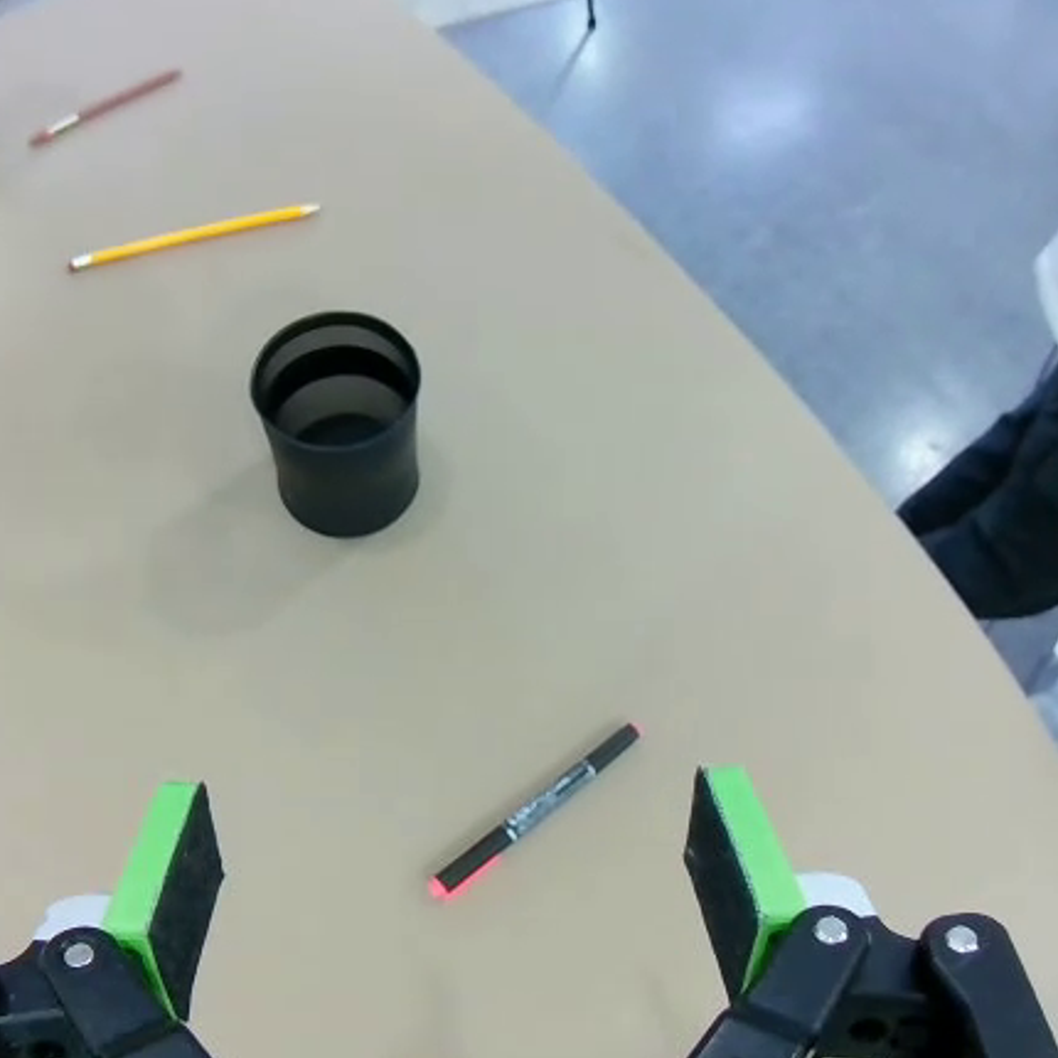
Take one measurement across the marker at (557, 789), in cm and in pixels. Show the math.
Real size ≈ 13.3 cm
Edges: (436, 894), (634, 724)
Size in pixels = √((634 - 436)² + (894 - 724)²) = 261 px
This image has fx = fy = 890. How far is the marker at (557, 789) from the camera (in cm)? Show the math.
Distance from the camera = focal length × real size / size in pixels = 890 × 13.3 / 261 = 45.4 cm
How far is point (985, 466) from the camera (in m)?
1.108
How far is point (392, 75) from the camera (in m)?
0.670
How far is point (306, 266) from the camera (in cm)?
57.8
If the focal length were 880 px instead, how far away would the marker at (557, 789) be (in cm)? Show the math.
Distance from the camera = focal length × real size / size in pixels = 880 × 13.3 / 261 = 44.8 cm
